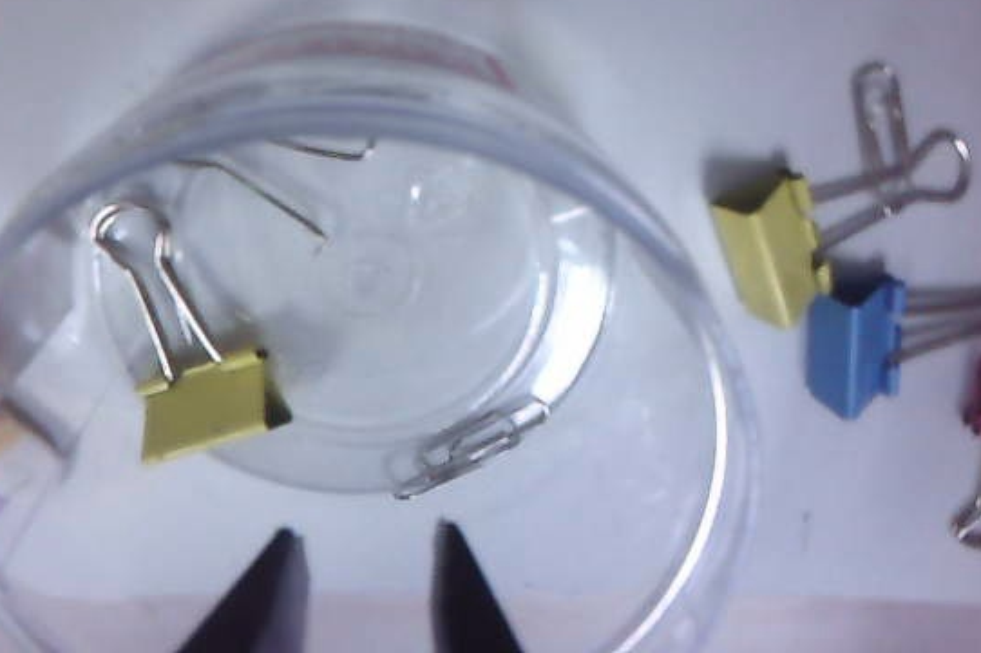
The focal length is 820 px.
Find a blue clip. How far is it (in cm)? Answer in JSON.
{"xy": [855, 326], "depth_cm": 15.5}
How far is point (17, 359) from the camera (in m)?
0.154
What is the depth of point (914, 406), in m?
0.176
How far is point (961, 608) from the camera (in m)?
0.199
